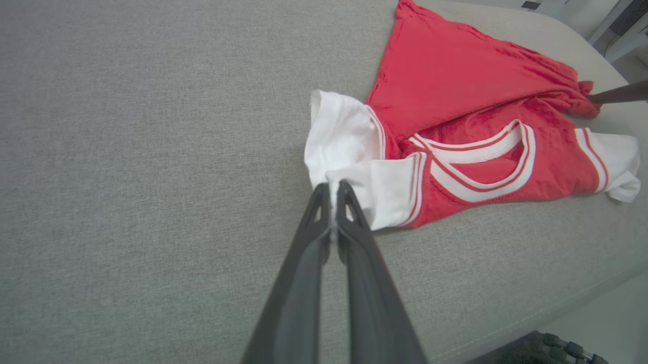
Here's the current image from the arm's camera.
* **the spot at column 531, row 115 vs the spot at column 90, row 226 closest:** spot at column 90, row 226
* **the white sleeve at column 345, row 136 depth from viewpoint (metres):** 0.151
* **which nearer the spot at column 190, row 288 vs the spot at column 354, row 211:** spot at column 354, row 211
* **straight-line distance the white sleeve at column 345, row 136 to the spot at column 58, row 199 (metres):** 0.214
